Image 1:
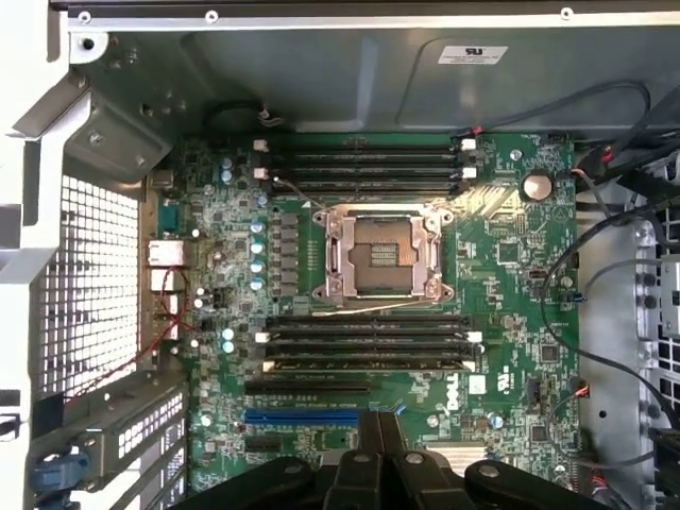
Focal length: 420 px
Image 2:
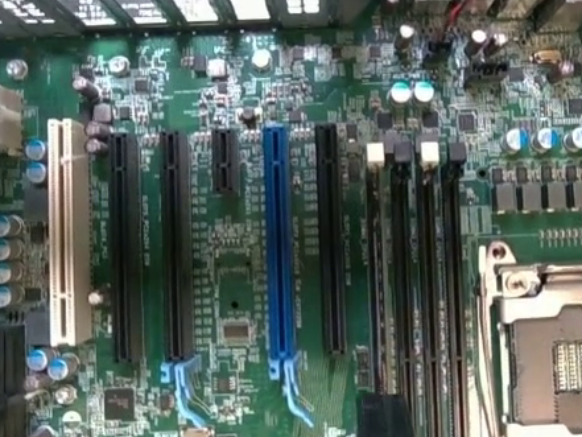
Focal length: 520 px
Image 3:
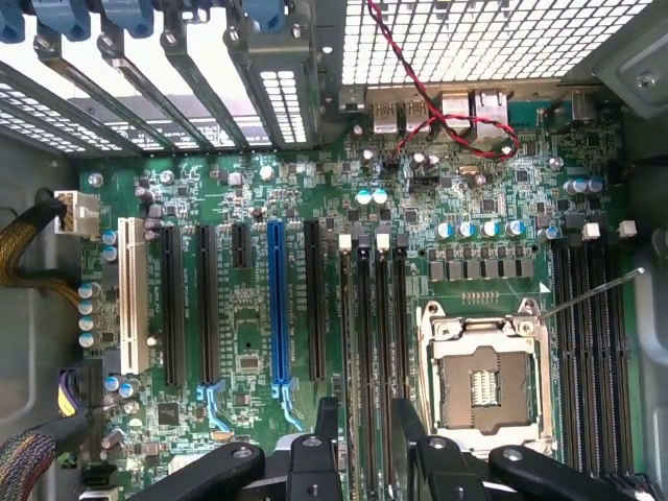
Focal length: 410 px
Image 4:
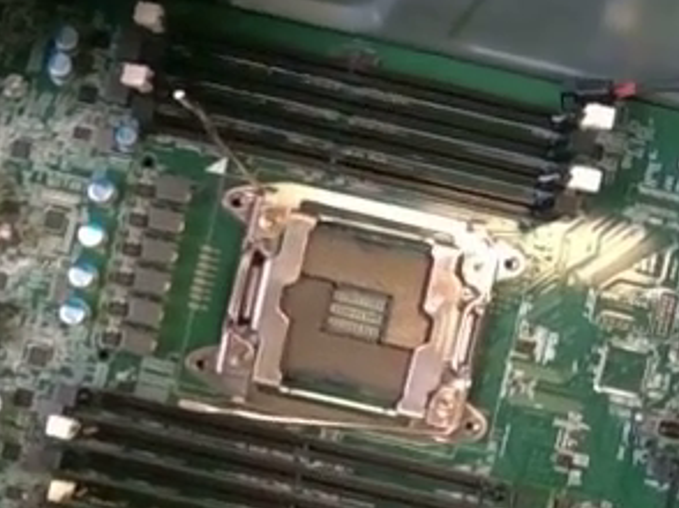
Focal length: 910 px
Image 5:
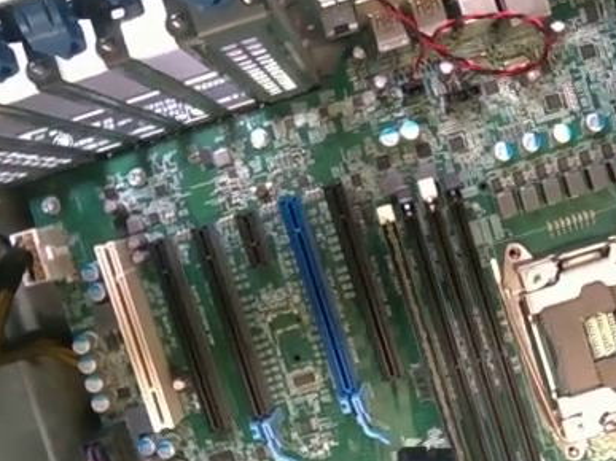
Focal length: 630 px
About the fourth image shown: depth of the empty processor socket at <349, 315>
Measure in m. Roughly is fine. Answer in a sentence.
The distance from the camera to the empty processor socket at <349, 315> comes out to 0.31 m.
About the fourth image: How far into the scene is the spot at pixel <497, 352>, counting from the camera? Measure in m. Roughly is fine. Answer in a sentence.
The spot at pixel <497, 352> is at a depth of 0.31 m.
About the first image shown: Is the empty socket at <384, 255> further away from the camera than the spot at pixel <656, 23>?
yes
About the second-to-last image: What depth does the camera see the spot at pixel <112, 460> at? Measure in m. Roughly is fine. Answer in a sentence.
From the look of it, the spot at pixel <112, 460> is 0.29 m from the camera.
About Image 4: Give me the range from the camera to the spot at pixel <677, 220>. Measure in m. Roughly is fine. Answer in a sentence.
The z-distance from the camera to the spot at pixel <677, 220> is 0.33 m.
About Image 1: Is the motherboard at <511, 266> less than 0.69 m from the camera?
yes
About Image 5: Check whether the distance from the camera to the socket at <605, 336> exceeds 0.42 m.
no
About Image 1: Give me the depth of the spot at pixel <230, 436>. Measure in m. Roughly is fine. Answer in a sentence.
Looking through the camera, the spot at pixel <230, 436> is about 0.30 m away.
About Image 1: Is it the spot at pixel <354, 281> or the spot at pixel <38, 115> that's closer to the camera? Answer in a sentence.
Weighing the spot at pixel <354, 281> against the spot at pixel <38, 115> for camera distance, the nearer is the spot at pixel <38, 115>.
